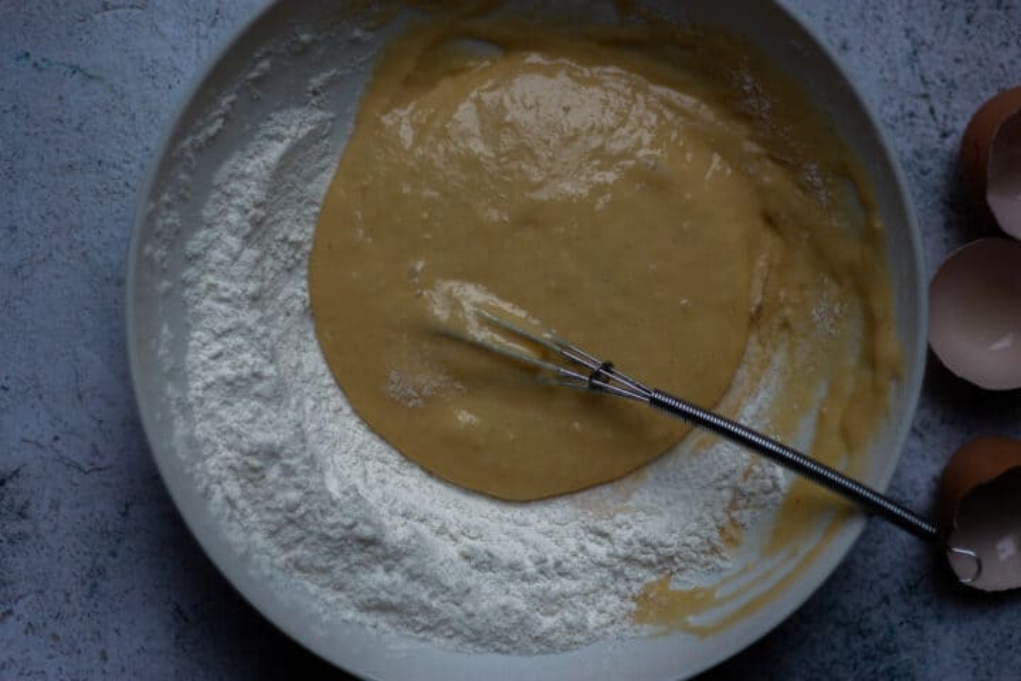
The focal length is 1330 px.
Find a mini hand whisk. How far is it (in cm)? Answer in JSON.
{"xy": [630, 388], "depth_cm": 40.9}
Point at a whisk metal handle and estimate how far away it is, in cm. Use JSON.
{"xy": [799, 464], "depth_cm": 37.5}
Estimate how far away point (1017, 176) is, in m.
0.407
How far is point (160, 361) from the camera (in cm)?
38.5
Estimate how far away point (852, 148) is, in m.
0.391
